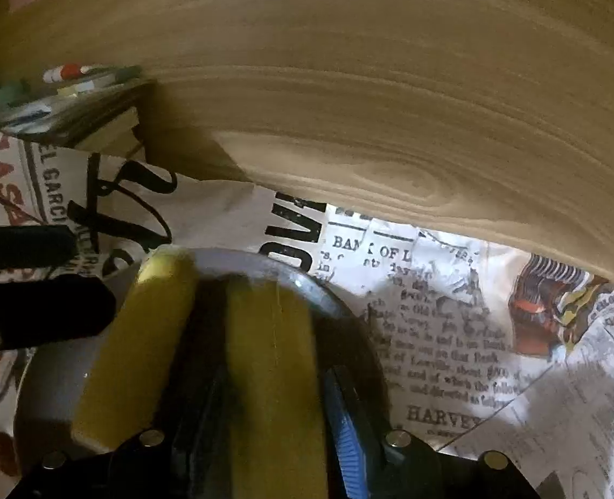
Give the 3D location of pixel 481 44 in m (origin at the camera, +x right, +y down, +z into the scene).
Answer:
(0.108, -0.127, 0.153)

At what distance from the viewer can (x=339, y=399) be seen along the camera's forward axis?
96 mm

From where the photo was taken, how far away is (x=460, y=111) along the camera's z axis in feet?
0.61

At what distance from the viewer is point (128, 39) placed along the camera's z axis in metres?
0.21

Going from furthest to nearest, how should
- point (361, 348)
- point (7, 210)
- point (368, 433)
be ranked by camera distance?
point (7, 210) → point (361, 348) → point (368, 433)

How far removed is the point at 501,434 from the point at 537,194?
0.16 metres

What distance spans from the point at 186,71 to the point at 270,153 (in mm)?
96

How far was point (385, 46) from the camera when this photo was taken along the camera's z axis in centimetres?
17.6

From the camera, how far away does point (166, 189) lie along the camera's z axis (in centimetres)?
22.0

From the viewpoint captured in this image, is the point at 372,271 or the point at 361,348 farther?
the point at 372,271

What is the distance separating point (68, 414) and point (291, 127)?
0.23 m

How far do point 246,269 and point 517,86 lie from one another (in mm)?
207

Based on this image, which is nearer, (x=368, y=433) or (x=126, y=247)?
(x=368, y=433)

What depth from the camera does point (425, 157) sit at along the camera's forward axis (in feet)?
0.71

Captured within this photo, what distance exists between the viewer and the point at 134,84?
0.714ft

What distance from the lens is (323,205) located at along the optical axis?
0.26m

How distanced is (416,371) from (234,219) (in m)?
0.17

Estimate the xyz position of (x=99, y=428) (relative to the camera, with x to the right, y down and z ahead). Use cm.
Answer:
(-8.2, 6.9, 9.9)

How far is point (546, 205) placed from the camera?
0.20 metres

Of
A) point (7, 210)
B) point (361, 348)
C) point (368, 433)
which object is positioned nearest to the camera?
point (368, 433)

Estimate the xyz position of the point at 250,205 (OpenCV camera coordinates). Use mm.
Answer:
(-44, -35, 257)

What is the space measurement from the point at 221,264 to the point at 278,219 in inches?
3.08

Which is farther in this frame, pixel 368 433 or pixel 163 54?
pixel 163 54
